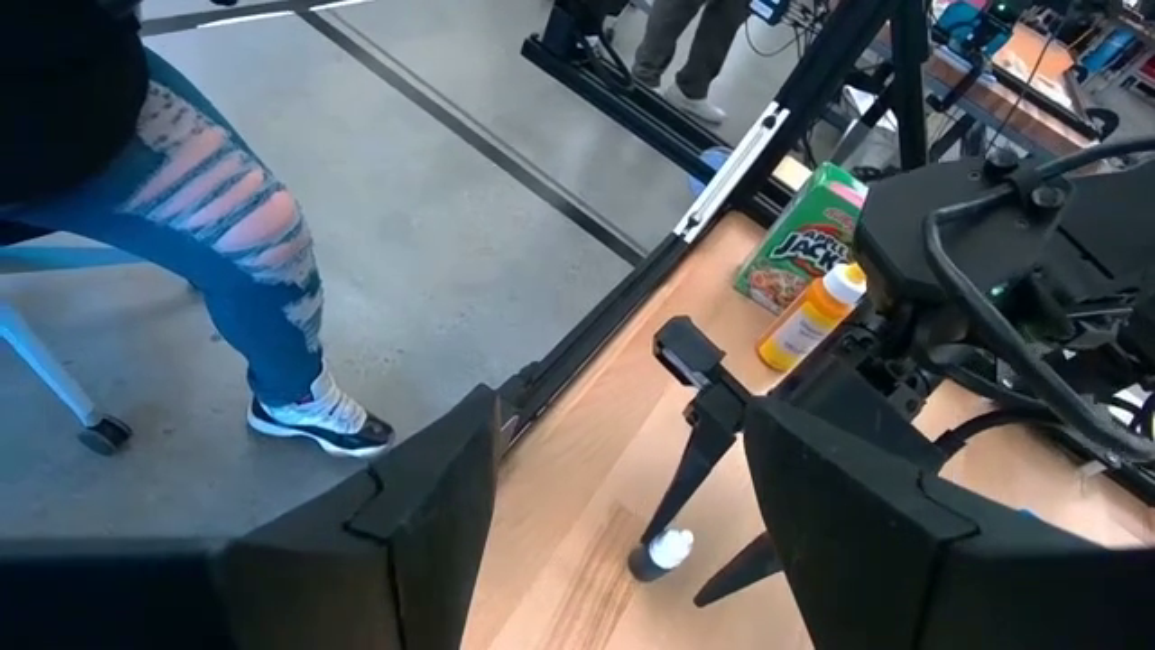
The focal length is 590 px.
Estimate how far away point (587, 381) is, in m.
0.395
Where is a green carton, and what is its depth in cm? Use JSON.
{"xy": [807, 241], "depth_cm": 46.5}
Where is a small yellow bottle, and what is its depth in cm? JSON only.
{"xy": [820, 307], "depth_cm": 42.2}
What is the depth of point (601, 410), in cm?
38.4
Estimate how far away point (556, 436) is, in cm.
35.9
